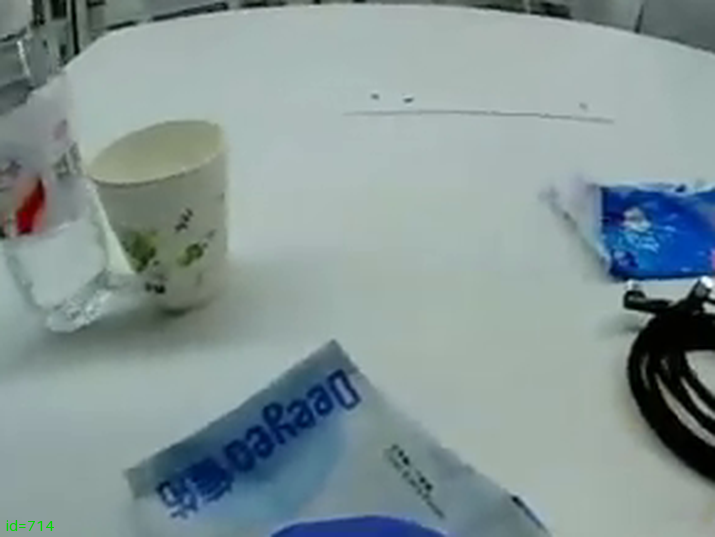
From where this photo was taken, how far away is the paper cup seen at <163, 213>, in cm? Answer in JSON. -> {"answer_cm": 22.5}
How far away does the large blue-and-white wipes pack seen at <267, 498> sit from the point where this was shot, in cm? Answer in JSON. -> {"answer_cm": 17.7}
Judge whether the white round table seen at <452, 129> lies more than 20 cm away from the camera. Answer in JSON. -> {"answer": true}
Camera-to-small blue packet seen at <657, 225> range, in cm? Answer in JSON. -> {"answer_cm": 32.0}
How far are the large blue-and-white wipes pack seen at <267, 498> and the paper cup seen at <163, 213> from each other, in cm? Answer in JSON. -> {"answer_cm": 12.8}
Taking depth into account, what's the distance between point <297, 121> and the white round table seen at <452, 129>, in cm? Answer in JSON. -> {"answer_cm": 13.6}
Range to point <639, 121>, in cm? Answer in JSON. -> {"answer_cm": 50.6}
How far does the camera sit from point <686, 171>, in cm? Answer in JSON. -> {"answer_cm": 41.7}
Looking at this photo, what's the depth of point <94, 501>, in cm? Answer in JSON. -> {"answer_cm": 18.6}
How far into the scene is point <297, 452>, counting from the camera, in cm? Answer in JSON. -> {"answer_cm": 18.8}
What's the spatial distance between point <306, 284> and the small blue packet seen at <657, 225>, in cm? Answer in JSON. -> {"answer_cm": 23.7}
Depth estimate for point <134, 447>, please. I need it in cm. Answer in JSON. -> {"answer_cm": 20.6}
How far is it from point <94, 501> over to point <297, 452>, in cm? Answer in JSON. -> {"answer_cm": 9.5}
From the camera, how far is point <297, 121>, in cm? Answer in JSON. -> {"answer_cm": 45.3}
